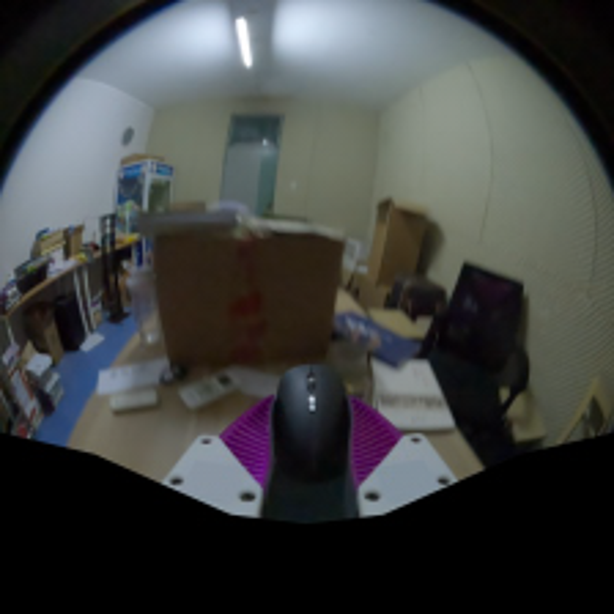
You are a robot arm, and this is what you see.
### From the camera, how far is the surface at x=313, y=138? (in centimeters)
316.1cm.

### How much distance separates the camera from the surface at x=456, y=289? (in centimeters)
122.2cm.

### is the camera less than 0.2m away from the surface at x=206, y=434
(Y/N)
N.

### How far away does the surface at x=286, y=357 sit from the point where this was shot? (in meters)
0.583m.

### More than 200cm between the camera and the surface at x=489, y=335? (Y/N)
N.

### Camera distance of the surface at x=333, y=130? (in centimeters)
312.6cm.

